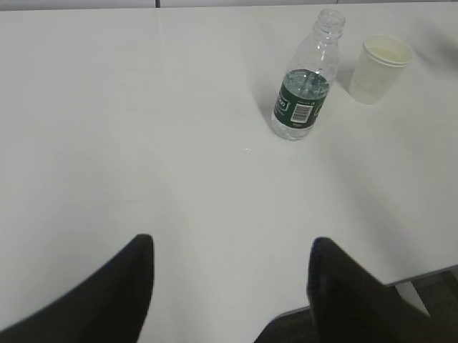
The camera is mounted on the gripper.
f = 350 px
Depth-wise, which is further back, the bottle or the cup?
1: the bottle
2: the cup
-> 2
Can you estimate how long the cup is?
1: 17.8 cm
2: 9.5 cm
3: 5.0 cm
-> 2
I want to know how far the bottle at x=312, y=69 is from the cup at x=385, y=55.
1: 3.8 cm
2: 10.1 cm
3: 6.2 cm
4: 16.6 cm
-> 4
